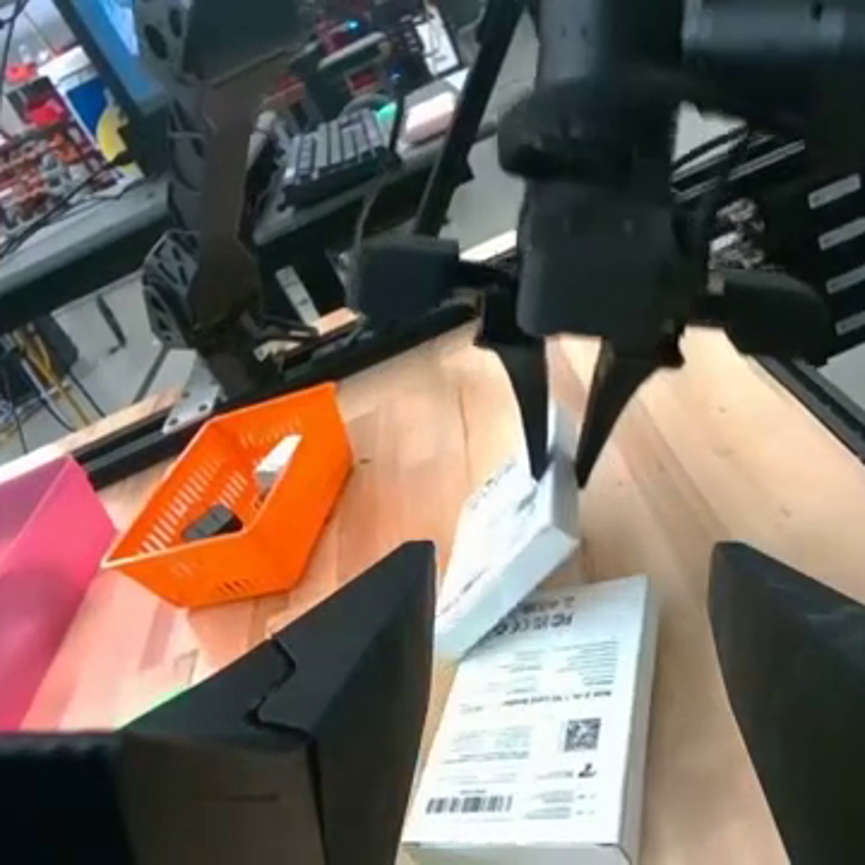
Find the true width of the orange bin seen at 239,565. Use cm. Roughly is fine. Around 17cm
How far does the white box seen at 527,796 lie from the point of view of this shot, in cm? Roughly is fine. Around 27cm
